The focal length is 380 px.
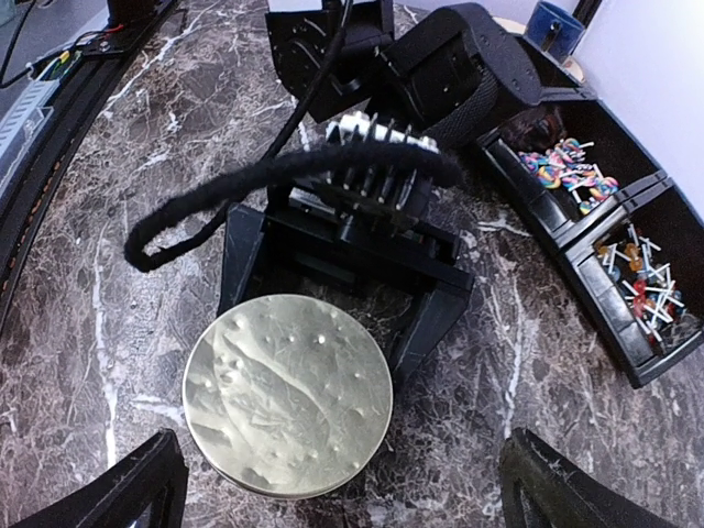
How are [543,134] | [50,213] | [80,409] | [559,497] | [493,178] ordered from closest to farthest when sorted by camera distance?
[559,497], [80,409], [50,213], [493,178], [543,134]

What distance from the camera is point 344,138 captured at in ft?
0.345

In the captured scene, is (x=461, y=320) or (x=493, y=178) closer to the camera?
(x=461, y=320)

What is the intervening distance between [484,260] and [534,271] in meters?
0.047

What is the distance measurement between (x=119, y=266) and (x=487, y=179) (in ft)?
1.005

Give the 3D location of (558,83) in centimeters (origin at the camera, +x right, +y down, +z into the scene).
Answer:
(24.4, -20.4, 34.3)

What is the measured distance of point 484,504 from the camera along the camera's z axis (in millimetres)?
180

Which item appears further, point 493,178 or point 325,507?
point 493,178

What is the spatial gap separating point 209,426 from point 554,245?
0.256 m

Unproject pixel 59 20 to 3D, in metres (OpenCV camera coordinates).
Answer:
(-0.437, -0.379, 0.386)

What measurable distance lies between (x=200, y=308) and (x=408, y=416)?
0.138 metres

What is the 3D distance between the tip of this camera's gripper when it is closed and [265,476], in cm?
4.1

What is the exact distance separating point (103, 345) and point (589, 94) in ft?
1.574

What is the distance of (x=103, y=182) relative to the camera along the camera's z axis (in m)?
0.250

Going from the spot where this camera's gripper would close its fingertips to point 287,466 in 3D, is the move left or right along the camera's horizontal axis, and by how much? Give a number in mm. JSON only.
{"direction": "left", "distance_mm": 19}

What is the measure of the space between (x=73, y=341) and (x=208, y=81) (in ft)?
0.894

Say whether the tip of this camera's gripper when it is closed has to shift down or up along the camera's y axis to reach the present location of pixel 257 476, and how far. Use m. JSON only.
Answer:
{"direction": "down", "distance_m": 0.022}

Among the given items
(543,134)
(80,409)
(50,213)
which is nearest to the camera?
(80,409)

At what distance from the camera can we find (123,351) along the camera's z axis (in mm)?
192

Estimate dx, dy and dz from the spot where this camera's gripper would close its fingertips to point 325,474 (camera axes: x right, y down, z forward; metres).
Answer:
(-0.006, 0.023, 0.026)

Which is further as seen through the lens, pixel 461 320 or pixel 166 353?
pixel 461 320

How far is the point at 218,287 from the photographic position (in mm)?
225

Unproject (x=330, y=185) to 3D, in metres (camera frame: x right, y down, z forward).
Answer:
(-0.003, -0.022, 0.105)

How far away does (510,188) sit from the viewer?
279 millimetres

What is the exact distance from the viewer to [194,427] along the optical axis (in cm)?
12.1

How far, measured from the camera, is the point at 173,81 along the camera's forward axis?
32.6 centimetres

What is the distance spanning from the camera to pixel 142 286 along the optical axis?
0.705 feet
